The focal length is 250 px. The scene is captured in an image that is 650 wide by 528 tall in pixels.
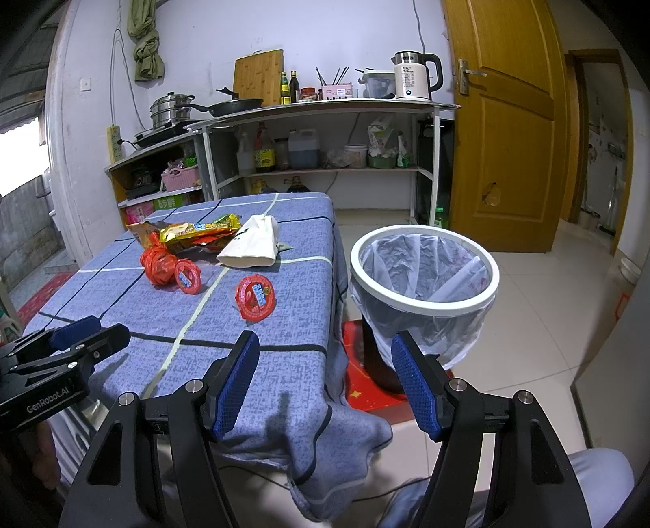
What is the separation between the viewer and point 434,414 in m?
0.062

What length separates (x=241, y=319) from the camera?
0.804ft

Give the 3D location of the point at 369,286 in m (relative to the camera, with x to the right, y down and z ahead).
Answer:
(0.059, 0.018, 0.320)

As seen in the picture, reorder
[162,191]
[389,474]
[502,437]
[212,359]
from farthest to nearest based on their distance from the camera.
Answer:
[162,191] > [389,474] > [212,359] > [502,437]

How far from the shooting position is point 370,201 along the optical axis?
1467mm

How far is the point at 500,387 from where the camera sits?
1.712ft

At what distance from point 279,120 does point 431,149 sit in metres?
0.830

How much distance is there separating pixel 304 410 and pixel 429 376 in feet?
0.370

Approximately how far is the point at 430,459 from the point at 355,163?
4.153 ft

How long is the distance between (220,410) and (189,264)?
25.0cm

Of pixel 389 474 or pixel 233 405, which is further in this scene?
pixel 389 474

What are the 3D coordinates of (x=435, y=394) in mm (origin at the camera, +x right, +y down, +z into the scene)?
(36, 39, 68)

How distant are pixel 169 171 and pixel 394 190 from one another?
1.272m

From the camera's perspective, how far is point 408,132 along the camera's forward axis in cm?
116.5

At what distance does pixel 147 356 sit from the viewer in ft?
0.641

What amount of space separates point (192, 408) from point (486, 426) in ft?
0.310

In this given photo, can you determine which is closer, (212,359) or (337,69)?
(212,359)

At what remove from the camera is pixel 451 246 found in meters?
0.433

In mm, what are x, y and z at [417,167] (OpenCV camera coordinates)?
(482, -544, 1154)

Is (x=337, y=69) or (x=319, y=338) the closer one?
(x=319, y=338)

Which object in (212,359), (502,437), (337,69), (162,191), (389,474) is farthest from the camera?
(162,191)

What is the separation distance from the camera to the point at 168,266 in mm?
280

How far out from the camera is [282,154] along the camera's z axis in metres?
1.245
